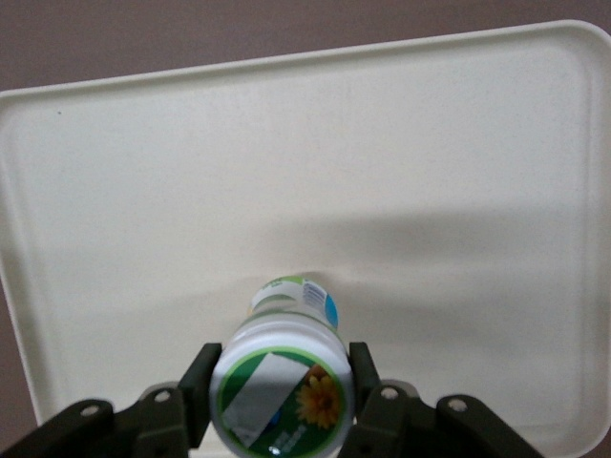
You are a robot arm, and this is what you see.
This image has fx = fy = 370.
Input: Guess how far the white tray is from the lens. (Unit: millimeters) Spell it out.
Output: two hundred twenty-seven millimetres
